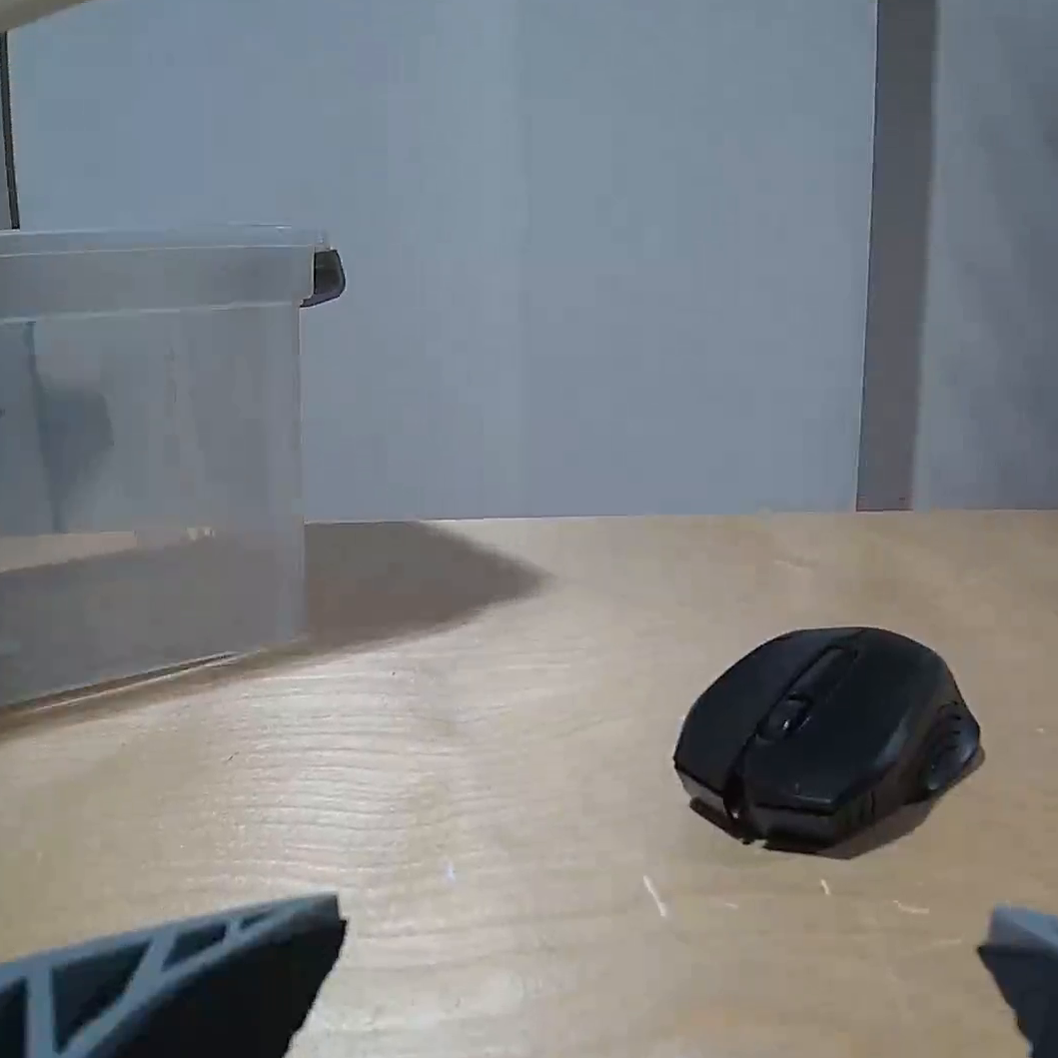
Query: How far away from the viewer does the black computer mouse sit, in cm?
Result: The black computer mouse has a depth from the camera of 24.9 centimetres.
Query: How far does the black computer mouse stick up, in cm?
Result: The black computer mouse stands 3.6 centimetres high.
